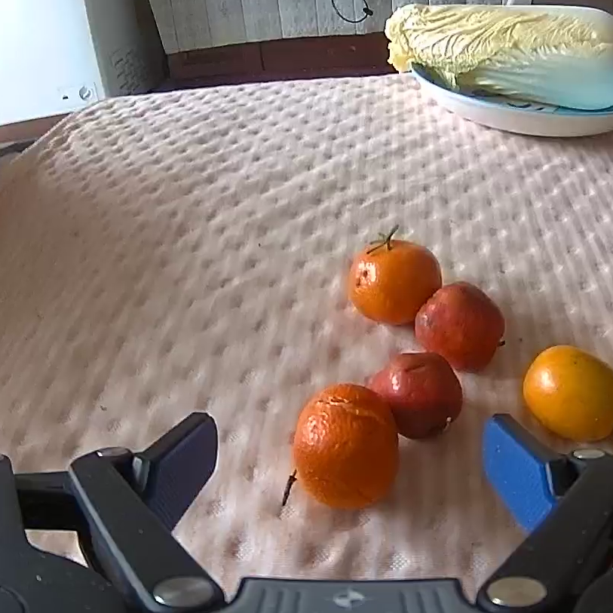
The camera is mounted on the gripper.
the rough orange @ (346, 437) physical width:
3.3 centimetres.
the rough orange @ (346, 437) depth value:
16.3 centimetres.
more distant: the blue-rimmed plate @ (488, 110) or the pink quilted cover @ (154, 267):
The blue-rimmed plate.
